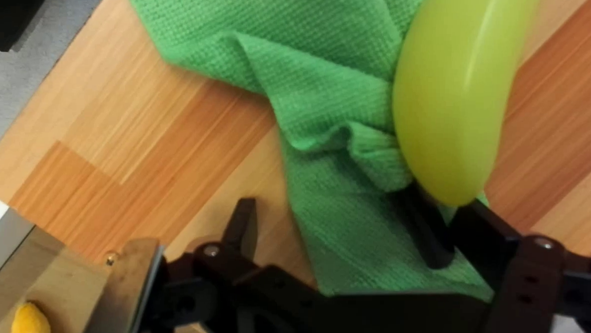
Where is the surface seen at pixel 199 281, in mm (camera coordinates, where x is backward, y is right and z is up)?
(-110, -29, -35)

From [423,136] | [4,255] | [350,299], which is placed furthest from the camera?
[4,255]

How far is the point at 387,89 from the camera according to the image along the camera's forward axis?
13.1cm

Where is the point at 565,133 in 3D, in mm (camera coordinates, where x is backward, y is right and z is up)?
(-159, 117, 14)

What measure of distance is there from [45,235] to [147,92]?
0.521 feet

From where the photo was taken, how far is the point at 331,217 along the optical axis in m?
0.152

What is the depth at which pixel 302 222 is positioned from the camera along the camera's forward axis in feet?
0.504

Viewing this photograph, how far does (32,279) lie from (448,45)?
28.6cm

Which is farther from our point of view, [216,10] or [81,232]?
[81,232]

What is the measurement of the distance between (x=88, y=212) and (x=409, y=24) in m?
0.146

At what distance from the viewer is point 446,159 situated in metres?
0.119

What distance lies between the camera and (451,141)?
0.379 feet

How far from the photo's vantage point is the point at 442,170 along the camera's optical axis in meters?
0.122

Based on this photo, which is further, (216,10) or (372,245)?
(372,245)

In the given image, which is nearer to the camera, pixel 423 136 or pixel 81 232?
pixel 423 136

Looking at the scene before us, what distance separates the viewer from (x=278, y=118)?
0.136 metres

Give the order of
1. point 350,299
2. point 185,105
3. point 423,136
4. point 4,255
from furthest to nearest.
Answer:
point 4,255 → point 185,105 → point 423,136 → point 350,299

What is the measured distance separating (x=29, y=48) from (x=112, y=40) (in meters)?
0.673

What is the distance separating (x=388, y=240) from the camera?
15.5 cm

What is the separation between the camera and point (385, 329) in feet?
0.255

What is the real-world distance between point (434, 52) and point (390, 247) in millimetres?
82

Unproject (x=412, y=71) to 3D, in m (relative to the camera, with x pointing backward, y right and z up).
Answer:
(-0.118, 0.037, 0.030)

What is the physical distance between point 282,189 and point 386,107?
55mm
